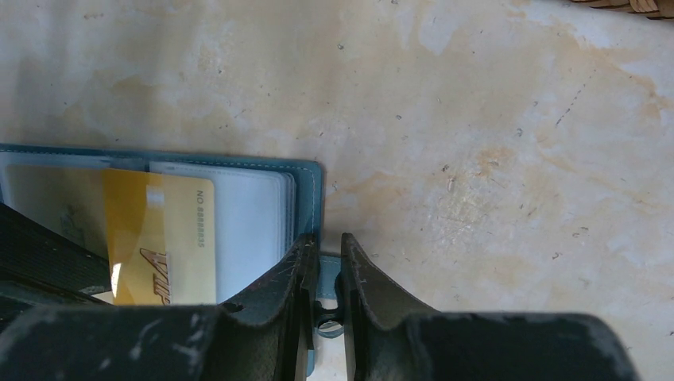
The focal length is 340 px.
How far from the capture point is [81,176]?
15.0 cm

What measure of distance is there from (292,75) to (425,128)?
0.059 metres

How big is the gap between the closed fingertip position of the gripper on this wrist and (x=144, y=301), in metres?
0.091

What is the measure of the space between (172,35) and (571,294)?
203 mm

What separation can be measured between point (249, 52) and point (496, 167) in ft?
0.365

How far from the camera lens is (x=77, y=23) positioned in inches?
5.73

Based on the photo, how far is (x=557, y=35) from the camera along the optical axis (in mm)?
127

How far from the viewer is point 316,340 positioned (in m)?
0.167

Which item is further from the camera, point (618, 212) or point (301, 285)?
point (618, 212)

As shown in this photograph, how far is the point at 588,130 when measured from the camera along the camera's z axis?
0.133 metres

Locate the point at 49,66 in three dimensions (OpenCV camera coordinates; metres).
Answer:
(-0.128, -0.056, 0.151)

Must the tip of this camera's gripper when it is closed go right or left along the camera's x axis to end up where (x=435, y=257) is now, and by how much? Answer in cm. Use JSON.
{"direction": "right", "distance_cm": 4.7}

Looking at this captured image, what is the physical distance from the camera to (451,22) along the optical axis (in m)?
0.130

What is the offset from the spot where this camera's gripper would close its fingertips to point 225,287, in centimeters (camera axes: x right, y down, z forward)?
(-4.6, 2.2, 0.3)

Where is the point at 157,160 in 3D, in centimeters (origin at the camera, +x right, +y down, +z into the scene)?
(-7.7, -1.4, 14.7)

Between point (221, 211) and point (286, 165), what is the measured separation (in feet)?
0.110

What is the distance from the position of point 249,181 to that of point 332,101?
4.7cm

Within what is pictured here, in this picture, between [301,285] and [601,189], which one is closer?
[301,285]

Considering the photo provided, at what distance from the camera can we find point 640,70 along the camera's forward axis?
0.126 meters

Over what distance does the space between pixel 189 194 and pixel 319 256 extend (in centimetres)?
6.2

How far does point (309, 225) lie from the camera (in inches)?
5.91

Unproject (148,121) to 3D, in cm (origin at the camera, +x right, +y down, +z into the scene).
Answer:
(-8.4, -3.2, 15.2)

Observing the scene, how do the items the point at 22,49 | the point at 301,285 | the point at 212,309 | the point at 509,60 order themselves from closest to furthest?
the point at 212,309 → the point at 301,285 → the point at 509,60 → the point at 22,49

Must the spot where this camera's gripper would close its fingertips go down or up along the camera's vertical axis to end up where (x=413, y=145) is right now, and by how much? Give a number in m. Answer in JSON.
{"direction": "up", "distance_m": 0.040}

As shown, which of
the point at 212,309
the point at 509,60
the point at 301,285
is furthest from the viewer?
the point at 509,60

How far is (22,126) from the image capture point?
0.521 ft

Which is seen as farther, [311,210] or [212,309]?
[311,210]
